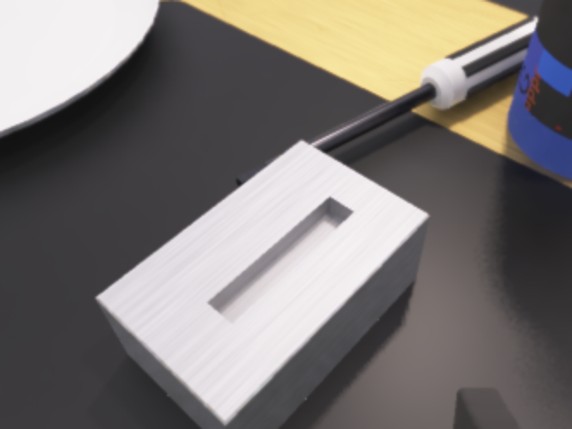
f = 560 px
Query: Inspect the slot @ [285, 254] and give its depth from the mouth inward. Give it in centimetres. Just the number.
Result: 0.6
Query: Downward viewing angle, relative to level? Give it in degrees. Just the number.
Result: 49
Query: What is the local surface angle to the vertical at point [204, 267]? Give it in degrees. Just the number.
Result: 90
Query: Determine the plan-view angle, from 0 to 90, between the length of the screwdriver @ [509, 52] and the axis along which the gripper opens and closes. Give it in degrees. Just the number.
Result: 35
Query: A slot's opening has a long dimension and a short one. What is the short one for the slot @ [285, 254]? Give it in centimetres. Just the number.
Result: 0.8
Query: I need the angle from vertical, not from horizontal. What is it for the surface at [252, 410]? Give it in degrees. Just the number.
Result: 1
